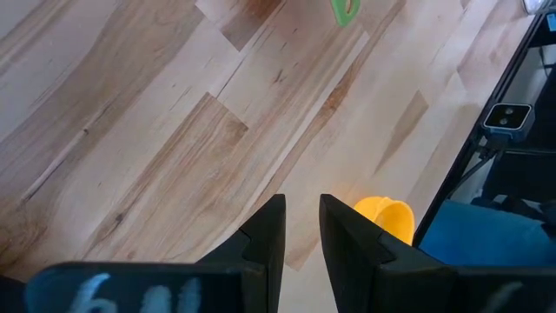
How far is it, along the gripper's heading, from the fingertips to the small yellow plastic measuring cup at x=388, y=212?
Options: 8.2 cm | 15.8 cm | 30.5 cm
15.8 cm
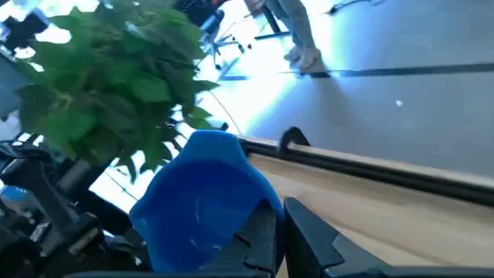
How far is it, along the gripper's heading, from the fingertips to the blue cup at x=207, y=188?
1.1 cm
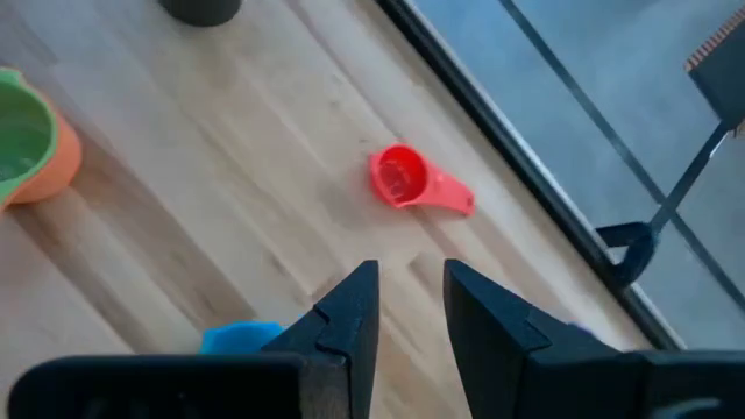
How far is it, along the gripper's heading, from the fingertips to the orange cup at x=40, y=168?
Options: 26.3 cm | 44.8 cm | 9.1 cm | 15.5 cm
15.5 cm
